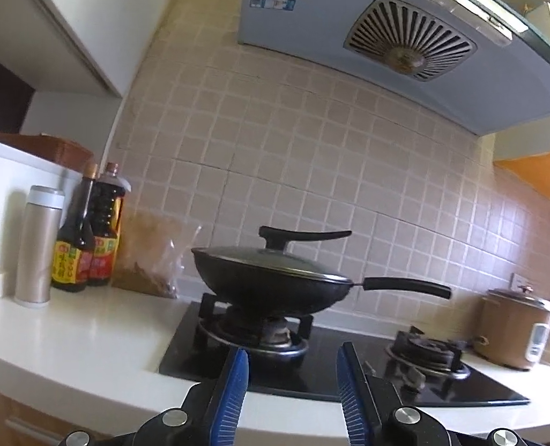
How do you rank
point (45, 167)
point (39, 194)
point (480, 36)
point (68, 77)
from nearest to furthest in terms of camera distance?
point (39, 194) < point (45, 167) < point (480, 36) < point (68, 77)

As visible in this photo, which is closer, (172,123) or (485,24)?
(485,24)

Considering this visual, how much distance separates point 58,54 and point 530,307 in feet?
4.66

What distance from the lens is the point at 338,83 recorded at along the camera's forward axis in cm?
94.1

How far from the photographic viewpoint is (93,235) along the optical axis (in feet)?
2.10

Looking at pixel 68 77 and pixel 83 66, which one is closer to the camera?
pixel 83 66

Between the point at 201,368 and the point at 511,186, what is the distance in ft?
4.07

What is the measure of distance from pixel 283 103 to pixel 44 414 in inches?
35.65

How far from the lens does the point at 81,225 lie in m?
0.60

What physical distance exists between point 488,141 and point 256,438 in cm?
121.9

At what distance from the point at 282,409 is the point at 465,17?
2.420 feet

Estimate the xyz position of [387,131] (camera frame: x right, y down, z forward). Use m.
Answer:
(0.343, -0.292, 0.960)

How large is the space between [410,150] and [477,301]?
1.929 ft

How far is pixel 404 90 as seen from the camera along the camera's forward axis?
0.95m

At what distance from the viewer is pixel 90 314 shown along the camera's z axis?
497 mm

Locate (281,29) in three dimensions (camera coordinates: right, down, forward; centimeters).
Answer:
(0.9, -54.4, 80.8)

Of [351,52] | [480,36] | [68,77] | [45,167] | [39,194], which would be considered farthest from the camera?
[351,52]

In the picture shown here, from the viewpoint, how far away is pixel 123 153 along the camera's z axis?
847mm

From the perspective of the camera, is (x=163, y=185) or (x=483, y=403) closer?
(x=483, y=403)

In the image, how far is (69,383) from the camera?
27.1 cm

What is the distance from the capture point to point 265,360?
0.50 m

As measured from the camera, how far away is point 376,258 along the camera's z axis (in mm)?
944

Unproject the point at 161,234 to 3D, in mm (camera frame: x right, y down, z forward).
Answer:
(-300, 23, 839)
